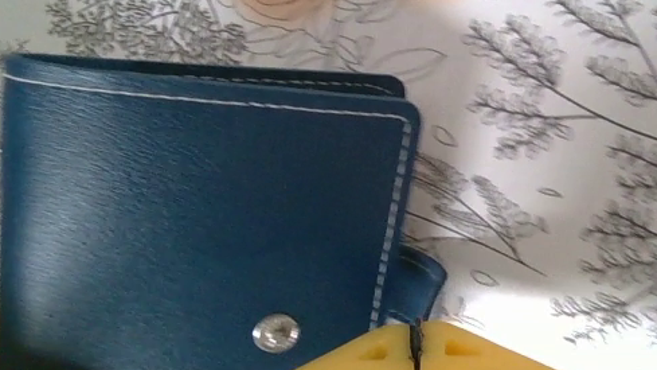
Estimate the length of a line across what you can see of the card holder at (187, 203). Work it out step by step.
Real span: about 9.2 cm
Edges: (1, 259), (444, 279)
Span in the image = sqrt((444 - 1)^2 + (279 - 259)^2) = 443 px
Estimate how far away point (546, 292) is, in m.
0.127
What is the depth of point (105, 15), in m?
0.168
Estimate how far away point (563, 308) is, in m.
0.126
